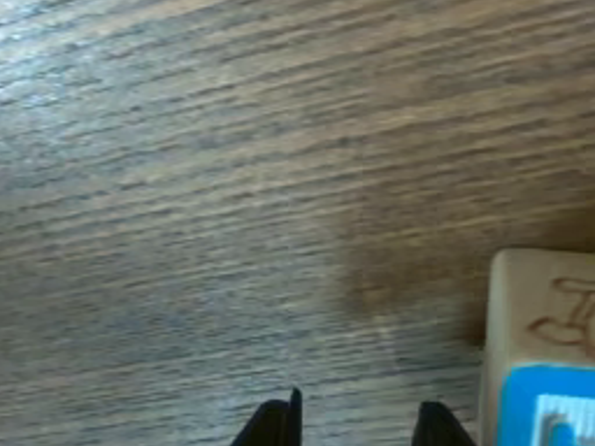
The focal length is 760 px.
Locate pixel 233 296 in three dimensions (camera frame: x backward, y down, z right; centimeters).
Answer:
(-11.5, 1.1, -0.9)

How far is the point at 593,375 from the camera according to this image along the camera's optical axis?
2.89 inches

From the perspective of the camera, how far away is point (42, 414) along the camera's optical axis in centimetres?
13.1

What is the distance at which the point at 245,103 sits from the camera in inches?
4.08

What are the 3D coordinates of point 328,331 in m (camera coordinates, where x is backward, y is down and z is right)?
(-0.113, 0.016, 0.005)

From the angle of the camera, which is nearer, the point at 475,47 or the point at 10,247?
the point at 475,47

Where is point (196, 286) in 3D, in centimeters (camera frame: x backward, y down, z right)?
(-11.6, 0.9, -1.5)

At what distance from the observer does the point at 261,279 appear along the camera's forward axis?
0.113 metres

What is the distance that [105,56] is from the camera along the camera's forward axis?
0.348ft

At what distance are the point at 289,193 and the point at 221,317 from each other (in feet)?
0.075

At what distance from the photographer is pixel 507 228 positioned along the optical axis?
102 mm

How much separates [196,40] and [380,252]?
0.039 meters

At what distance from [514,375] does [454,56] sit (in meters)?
0.042

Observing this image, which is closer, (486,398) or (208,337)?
(486,398)

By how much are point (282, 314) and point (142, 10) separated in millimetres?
48

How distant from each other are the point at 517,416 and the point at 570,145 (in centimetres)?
3.8

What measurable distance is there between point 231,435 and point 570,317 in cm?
6.2

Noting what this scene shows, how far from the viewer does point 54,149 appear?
4.44 inches

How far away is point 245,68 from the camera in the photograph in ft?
0.334

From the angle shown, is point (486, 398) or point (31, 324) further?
point (31, 324)

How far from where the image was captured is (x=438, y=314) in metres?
0.108
